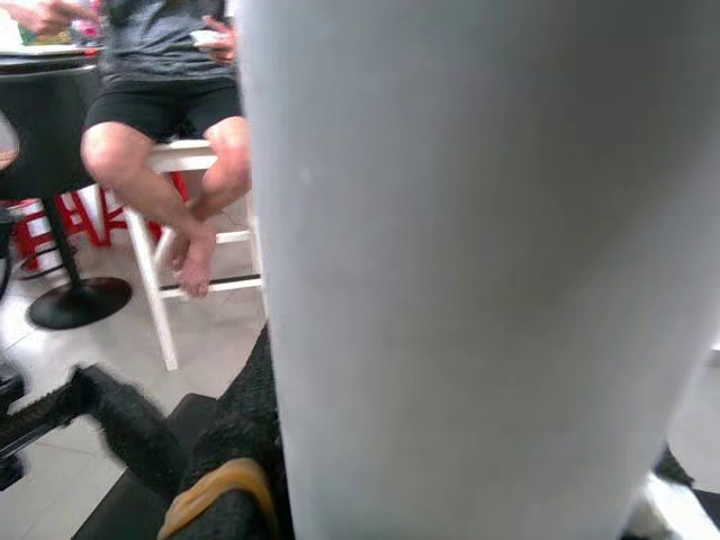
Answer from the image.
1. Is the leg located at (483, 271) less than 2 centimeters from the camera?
nope
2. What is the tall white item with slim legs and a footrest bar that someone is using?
A stool
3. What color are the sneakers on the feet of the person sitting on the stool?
The person isn't wearing sneakers; their feet are bare.
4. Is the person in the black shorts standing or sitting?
Sitting
